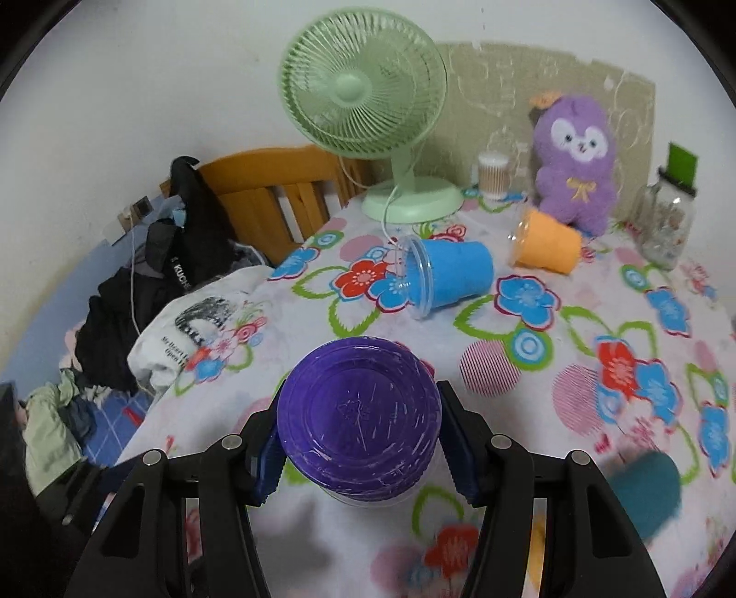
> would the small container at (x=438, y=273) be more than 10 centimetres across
Nope.
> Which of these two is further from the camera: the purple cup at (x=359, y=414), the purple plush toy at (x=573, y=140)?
The purple plush toy.
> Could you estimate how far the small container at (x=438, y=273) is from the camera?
23.0 centimetres.
